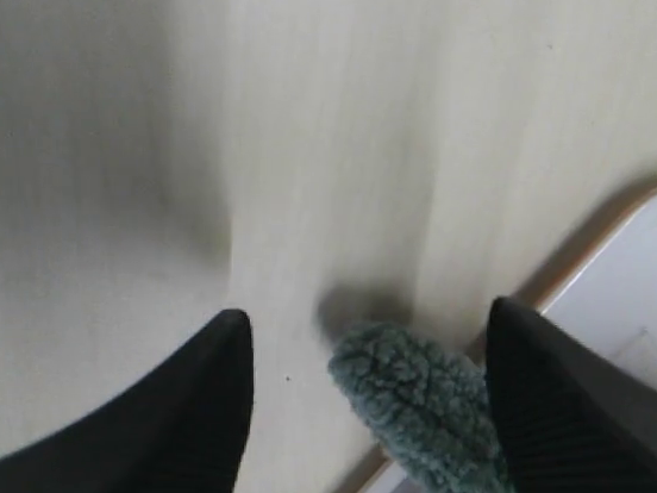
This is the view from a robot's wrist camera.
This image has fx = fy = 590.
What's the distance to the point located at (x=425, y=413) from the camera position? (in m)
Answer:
0.141 m.
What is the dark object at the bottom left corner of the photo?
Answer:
It is one of the gripper's black fingers.
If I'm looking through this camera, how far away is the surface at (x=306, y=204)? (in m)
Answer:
0.143 m.
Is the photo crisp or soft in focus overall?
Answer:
The photo is soft and somewhat blurry overall.
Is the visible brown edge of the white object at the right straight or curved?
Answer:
Straight
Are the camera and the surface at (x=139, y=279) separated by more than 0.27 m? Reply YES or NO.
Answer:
NO.
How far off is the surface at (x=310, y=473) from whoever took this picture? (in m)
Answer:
0.186 m.
